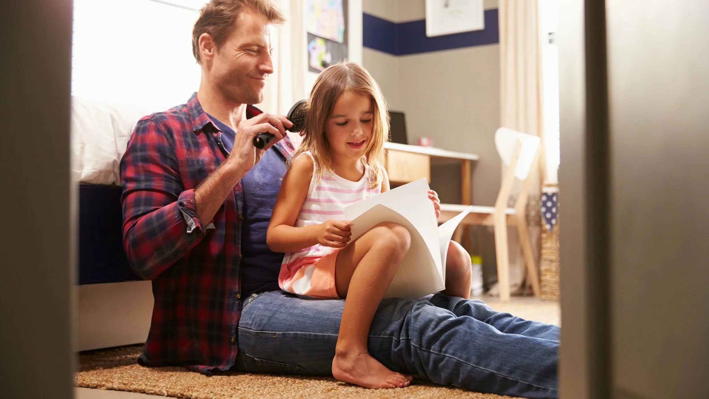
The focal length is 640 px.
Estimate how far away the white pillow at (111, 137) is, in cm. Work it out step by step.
Edge pixels: (110, 100), (110, 184)
Real span: about 19.2 cm
Apparent span = 184 - 100 = 84 px
Depth = focal length * real span / apparent span = 640 * 19.2 / 84 = 146.3 cm
